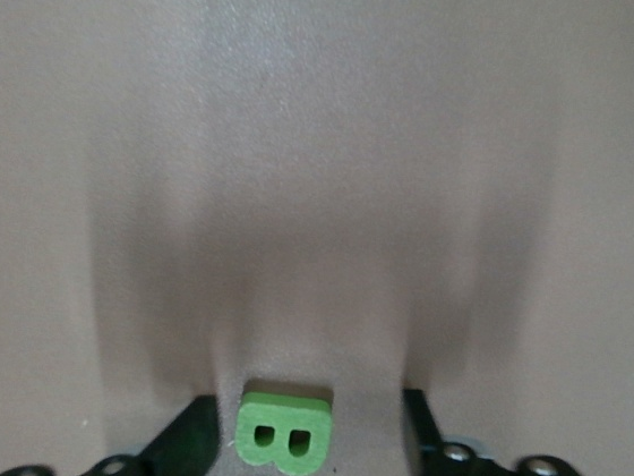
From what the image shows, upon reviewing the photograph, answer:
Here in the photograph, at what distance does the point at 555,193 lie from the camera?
14.2 cm

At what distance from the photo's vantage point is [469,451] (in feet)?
0.353

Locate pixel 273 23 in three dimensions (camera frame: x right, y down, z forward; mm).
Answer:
(-13, -64, 133)

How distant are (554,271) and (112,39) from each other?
15.9 centimetres

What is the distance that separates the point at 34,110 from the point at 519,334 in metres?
0.172

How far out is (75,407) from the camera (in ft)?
0.488

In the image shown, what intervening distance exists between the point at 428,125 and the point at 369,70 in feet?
0.082

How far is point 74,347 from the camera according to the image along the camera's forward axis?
146mm

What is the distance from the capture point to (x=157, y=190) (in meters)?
0.139

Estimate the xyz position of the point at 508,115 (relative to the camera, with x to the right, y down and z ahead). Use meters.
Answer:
(0.062, -0.039, 0.138)

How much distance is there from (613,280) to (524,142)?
59mm

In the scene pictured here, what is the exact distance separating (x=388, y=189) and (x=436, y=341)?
5.5 cm

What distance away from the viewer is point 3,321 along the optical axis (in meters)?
0.144

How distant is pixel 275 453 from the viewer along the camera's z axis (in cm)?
14.4

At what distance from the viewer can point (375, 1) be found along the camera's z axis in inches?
5.22

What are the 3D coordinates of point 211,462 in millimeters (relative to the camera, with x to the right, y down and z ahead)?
(-36, 77, 149)

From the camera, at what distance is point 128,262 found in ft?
0.467

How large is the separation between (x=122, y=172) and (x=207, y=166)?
0.086 feet
